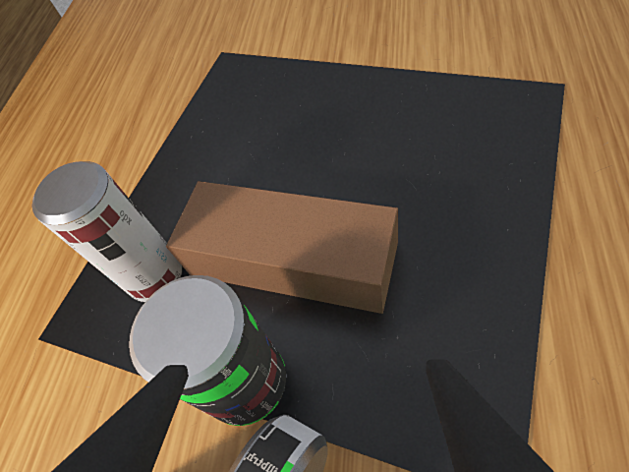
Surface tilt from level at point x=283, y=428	54°
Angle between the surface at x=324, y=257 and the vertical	90°
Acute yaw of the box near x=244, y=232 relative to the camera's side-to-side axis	16°
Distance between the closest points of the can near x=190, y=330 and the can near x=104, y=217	7 centimeters
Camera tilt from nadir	33°
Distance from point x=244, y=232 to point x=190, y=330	13 centimeters
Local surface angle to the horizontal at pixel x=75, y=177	0°
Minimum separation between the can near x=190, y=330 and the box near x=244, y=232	4 centimeters
